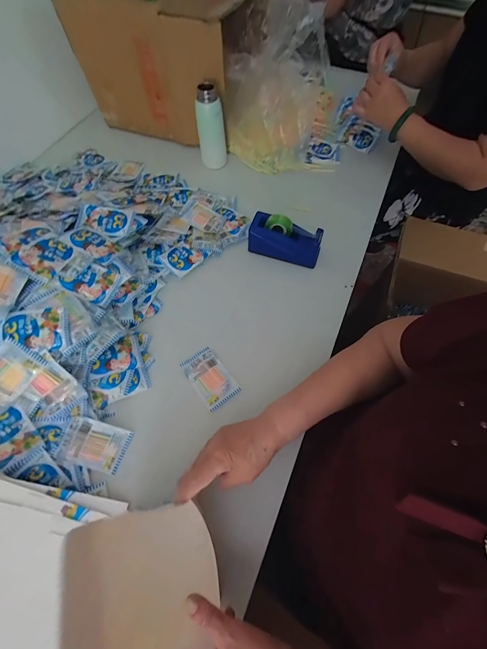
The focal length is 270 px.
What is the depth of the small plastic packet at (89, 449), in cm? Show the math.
Edges: (63, 436), (124, 456)
Physical span ≈ 10.0 cm
Apparent span = √((124 − 63)² + (456 − 436)²) = 64 px
Depth = focal length × physical span ÷ apparent span = 270 × 10.0 ÷ 64 = 42.2 cm
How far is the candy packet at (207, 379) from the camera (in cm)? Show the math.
Edges: (193, 355), (227, 402)
Physical span ≈ 10.2 cm
Apparent span = √((227 − 193)² + (402 − 355)²) = 58 px
Depth = focal length × physical span ÷ apparent span = 270 × 10.2 ÷ 58 = 47.5 cm
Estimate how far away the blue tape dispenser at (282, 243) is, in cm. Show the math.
Edges: (248, 230), (320, 249)
Physical span ≈ 15.3 cm
Apparent span = √((320 − 248)² + (249 − 230)²) = 74 px
Depth = focal length × physical span ÷ apparent span = 270 × 15.3 ÷ 74 = 55.8 cm
